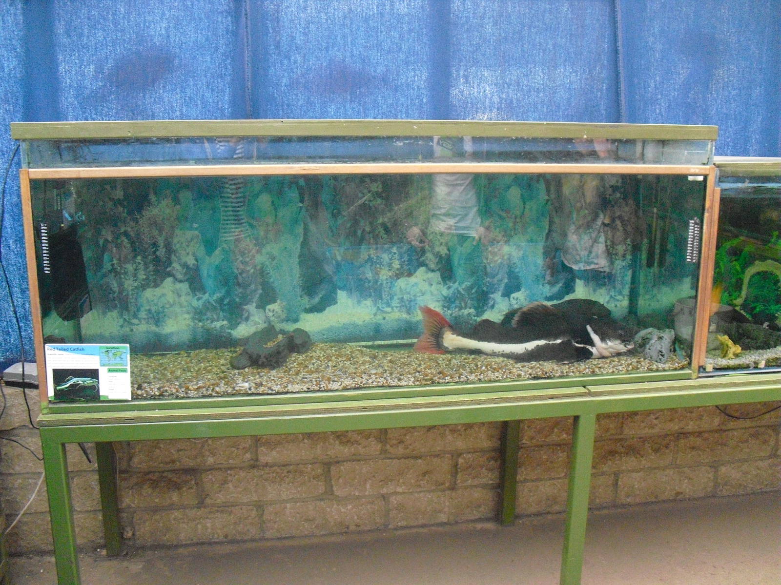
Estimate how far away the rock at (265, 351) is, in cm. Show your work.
Endpoints: (232, 367), (304, 330)
Real span ≈ 24.2 cm
Apparent span = √((304 − 232)² + (367 − 330)²) = 81 px
Focal length ≈ 810 px
Distance from the camera = focal length × real span / apparent span = 810 × 24.2 / 81 = 242.0 cm
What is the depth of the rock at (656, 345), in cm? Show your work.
Endpoints: (633, 341), (674, 341)
Real span ≈ 12.4 cm
Apparent span = 674 − 633 = 41 px
Distance from the camera = focal length × real span / apparent span = 810 × 12.4 / 41 = 245.0 cm
